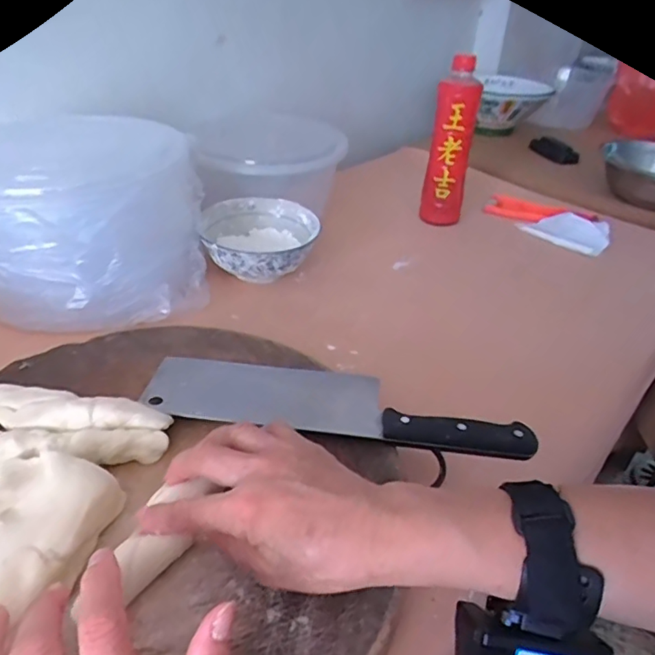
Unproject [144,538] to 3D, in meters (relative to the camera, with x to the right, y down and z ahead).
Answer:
(-0.102, 0.117, 0.299)

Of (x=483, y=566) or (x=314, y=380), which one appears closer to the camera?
(x=483, y=566)

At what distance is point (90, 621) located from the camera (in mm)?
222

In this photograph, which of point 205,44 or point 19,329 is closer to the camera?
point 19,329

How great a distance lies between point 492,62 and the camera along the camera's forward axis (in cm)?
129.5

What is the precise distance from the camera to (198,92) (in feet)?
2.651

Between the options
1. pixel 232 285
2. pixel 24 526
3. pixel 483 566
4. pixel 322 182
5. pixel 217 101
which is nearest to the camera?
pixel 483 566

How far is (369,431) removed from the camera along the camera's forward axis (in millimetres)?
391

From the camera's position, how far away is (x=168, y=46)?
29.98 inches

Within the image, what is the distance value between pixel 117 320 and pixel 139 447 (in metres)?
0.231

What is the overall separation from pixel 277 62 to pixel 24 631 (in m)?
0.782

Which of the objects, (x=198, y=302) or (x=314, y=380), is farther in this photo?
(x=198, y=302)

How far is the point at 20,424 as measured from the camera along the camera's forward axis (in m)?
0.369

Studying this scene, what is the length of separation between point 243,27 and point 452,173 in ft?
1.228

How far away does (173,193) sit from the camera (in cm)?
56.4

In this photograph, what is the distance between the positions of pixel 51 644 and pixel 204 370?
0.240 metres

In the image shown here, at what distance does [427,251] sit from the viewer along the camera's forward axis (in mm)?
908

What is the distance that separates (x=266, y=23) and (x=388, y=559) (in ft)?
2.557

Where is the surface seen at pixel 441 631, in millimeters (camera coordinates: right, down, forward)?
(69, 186, 329)

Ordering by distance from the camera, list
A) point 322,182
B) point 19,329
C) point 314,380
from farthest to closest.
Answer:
point 322,182 > point 19,329 > point 314,380

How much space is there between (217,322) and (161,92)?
1.317 feet

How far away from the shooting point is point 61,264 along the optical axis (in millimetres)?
504

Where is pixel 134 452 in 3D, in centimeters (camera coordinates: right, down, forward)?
(-13.0, 8.4, 36.2)
